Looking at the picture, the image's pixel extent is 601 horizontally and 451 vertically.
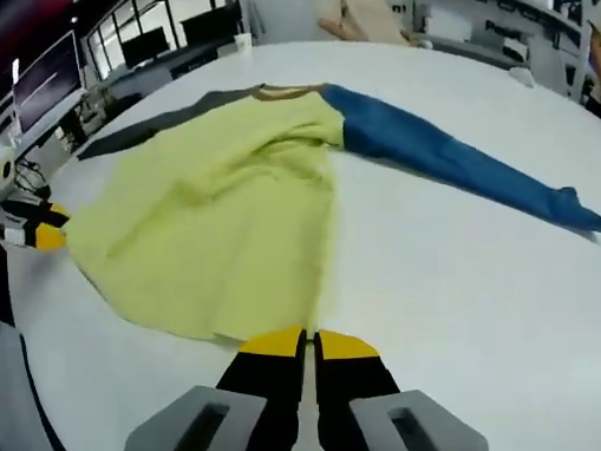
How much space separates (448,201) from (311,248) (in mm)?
125

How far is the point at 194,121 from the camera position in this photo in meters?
0.340

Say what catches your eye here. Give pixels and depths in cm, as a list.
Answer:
- blue sleeve (451, 162): 20.3 cm

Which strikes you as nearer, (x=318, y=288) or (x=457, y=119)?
(x=318, y=288)

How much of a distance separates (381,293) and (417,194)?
3.82 inches

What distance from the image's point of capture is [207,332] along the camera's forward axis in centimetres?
13.9

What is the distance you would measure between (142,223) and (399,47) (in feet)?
2.798

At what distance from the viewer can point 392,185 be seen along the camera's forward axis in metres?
0.205

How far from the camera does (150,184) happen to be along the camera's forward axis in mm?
245

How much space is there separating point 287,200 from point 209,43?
8.075ft

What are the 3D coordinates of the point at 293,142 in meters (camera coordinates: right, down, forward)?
(-0.007, -0.081, 0.235)

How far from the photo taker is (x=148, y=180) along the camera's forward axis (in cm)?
25.4

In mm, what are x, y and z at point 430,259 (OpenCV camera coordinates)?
(89, 24, 156)

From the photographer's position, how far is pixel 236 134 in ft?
0.922

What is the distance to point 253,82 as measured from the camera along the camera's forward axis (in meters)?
0.445

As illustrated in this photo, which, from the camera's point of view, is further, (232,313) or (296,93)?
(296,93)

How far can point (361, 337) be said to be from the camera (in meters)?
0.131

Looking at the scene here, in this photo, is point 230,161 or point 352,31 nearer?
point 230,161
